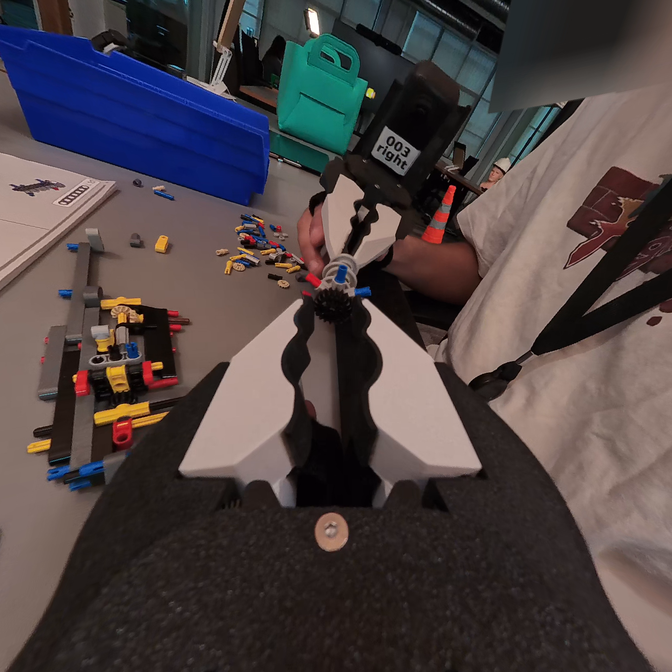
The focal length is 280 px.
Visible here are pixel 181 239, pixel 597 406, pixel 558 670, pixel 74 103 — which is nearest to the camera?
pixel 558 670

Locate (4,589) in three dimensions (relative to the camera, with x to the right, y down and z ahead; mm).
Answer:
(-123, 94, 105)

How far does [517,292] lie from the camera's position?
27.1 cm

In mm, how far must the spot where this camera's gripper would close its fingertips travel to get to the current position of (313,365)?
102

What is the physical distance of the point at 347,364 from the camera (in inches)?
9.37

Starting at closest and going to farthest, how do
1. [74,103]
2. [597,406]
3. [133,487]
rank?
[133,487] → [597,406] → [74,103]

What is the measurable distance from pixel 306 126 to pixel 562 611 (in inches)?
54.95

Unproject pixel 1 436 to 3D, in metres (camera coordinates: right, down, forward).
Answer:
(-0.161, 0.048, 0.136)

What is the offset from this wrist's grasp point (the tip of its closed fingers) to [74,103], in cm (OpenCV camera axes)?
(-31.0, -26.1, 18.2)

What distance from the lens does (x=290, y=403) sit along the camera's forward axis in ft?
0.260

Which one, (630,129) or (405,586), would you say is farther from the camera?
(630,129)

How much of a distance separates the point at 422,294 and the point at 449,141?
0.967 metres

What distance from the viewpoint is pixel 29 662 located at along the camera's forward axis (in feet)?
0.129

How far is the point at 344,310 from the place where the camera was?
146 mm

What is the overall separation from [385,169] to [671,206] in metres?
0.211

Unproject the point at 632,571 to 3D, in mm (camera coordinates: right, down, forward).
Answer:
(191, 151, 181)

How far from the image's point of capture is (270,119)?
127.1 centimetres

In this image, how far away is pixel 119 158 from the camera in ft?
1.250

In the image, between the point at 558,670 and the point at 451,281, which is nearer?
the point at 558,670

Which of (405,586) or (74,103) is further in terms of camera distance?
(74,103)

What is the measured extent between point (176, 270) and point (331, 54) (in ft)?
4.021

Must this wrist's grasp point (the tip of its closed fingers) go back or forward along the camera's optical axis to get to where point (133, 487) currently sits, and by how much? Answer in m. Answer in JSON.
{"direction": "back", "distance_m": 0.093}

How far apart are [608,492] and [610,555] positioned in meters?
0.052

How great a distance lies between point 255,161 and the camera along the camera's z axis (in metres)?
0.398

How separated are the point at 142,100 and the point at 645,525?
0.588m

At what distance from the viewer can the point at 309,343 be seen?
264 millimetres

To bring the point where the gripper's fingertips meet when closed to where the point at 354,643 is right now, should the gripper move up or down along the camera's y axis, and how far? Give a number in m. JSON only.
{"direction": "down", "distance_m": 0.056}
